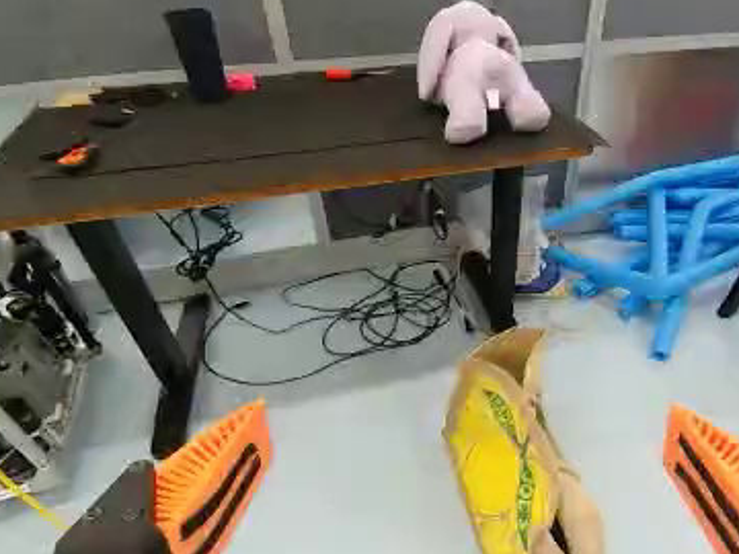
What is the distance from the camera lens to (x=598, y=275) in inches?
55.84

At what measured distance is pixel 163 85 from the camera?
1.298 meters

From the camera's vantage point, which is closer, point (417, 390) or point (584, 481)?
point (584, 481)

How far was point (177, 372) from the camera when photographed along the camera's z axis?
1.304m

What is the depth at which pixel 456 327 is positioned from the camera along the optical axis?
4.739ft

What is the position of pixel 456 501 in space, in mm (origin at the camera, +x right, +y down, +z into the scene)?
(182, 482, 1006)

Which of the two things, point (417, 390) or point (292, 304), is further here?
point (292, 304)

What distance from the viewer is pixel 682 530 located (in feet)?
2.841

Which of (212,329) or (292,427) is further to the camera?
(212,329)

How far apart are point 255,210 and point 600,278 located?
1068 mm

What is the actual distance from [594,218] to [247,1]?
1264 mm

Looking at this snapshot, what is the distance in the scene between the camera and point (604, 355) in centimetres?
127.2

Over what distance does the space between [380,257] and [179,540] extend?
1.599 meters

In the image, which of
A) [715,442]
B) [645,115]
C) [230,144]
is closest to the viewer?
[715,442]

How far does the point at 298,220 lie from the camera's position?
5.341ft

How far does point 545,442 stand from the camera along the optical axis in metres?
0.782

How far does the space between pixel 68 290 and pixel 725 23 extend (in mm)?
2045

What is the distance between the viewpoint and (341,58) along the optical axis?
1.375 metres

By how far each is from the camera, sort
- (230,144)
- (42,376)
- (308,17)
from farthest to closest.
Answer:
(308,17)
(42,376)
(230,144)

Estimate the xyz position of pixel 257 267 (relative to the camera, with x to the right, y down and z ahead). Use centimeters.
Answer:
(-35.1, -2.6, 168.4)

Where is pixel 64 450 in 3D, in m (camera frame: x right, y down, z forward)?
(-0.704, 0.411, 1.271)

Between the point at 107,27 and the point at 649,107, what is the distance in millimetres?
1566

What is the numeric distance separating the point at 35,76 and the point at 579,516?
5.075ft
